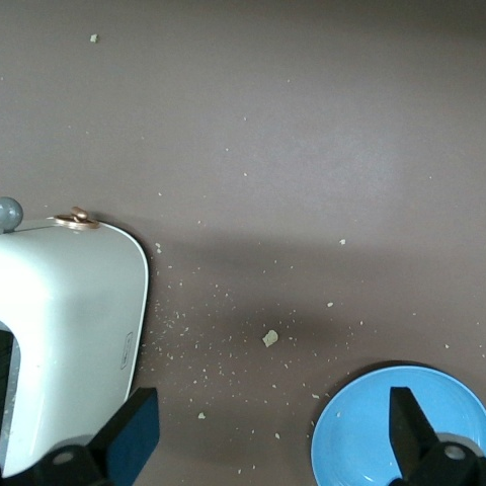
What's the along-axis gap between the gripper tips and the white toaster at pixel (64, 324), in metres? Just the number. 0.113
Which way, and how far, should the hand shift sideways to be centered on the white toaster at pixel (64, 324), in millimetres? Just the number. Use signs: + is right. -158
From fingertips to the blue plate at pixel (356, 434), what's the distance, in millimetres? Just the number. 319
